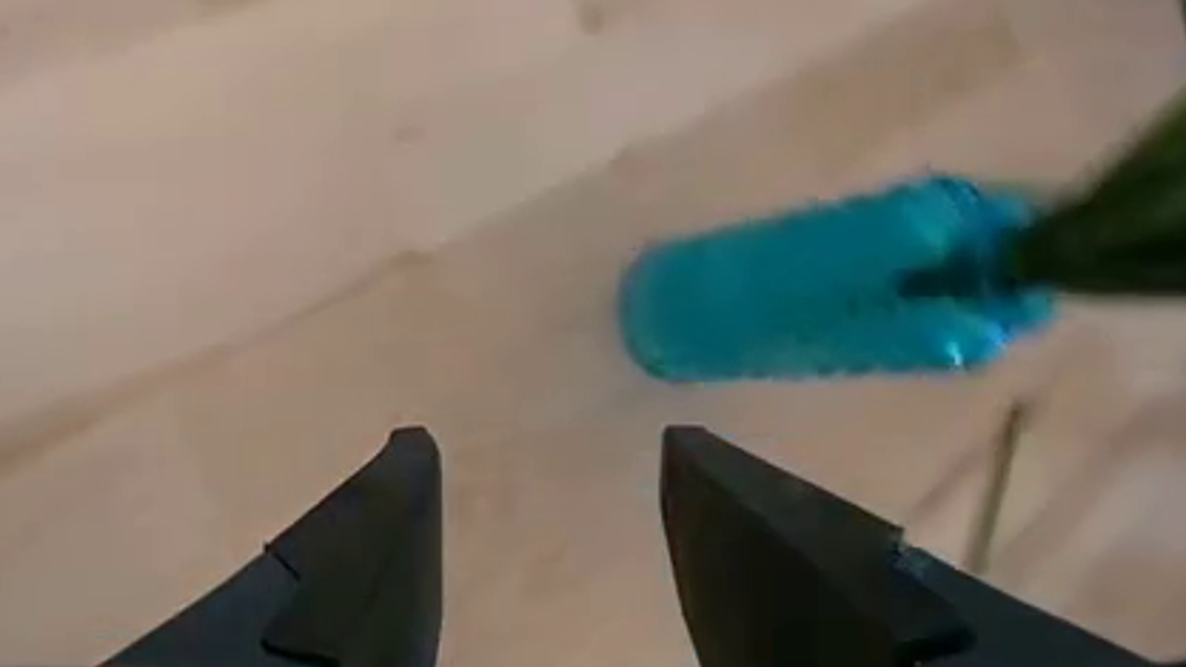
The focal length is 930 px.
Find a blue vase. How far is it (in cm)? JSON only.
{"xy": [759, 297], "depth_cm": 28.0}
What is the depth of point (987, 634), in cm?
6.0
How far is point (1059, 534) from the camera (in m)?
0.443
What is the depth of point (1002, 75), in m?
0.453
